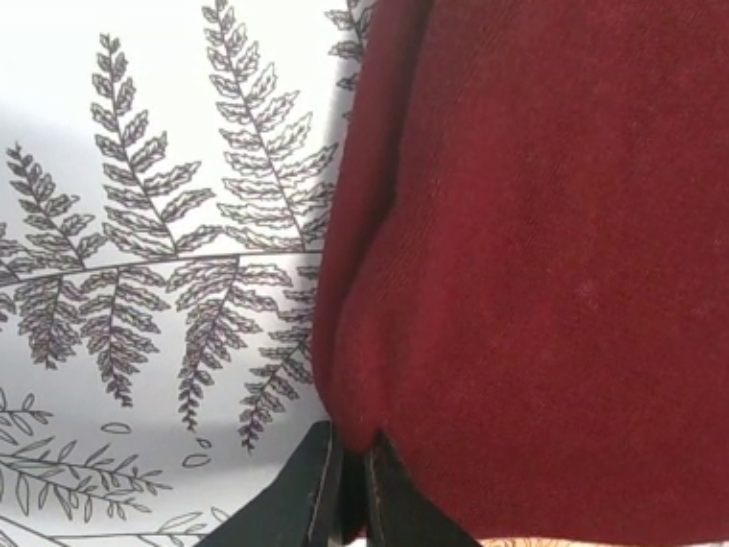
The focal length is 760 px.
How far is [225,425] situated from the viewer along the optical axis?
14.1cm

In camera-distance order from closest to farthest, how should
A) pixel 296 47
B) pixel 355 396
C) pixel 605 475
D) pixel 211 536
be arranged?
pixel 211 536
pixel 296 47
pixel 355 396
pixel 605 475

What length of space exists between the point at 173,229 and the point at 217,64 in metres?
0.027

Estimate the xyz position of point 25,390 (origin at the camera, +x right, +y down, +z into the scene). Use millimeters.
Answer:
(-58, 20, 126)

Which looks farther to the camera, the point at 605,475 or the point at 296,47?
the point at 605,475

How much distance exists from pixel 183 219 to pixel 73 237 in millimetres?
17

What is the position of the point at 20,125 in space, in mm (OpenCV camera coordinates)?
(-49, -21, 109)

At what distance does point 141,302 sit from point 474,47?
6.7 cm

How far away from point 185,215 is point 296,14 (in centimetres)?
3.5

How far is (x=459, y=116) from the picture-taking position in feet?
0.405

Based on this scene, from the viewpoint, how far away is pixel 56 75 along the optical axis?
108 millimetres

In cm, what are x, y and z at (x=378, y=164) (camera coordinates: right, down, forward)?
(0.2, -1.8, 12.5)

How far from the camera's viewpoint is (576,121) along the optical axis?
5.04 inches

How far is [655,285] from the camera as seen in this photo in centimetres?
14.6

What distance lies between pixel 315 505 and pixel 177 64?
0.217 ft

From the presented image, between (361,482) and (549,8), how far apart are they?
89 mm

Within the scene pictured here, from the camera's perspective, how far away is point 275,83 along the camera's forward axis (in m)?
0.117

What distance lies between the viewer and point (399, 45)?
0.388ft

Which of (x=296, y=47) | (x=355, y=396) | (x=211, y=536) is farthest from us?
(x=355, y=396)

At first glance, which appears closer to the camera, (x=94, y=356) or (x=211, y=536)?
(x=211, y=536)

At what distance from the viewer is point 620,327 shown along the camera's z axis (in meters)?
0.149

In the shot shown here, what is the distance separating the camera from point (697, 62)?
0.418ft
